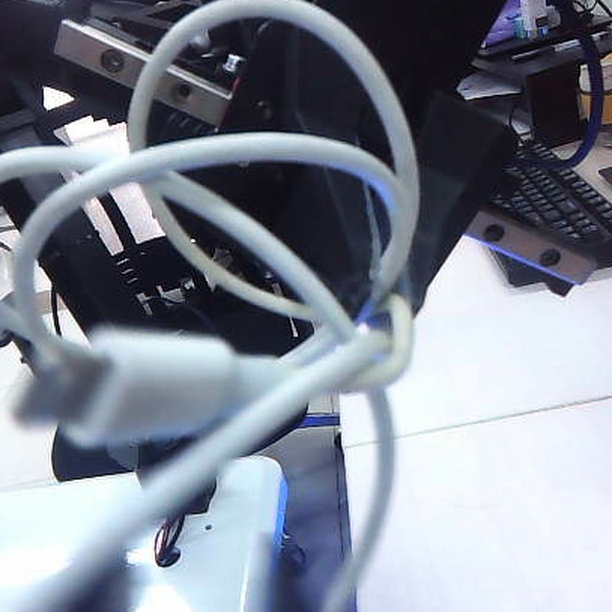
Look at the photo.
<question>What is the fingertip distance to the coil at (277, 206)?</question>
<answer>About 106 millimeters</answer>
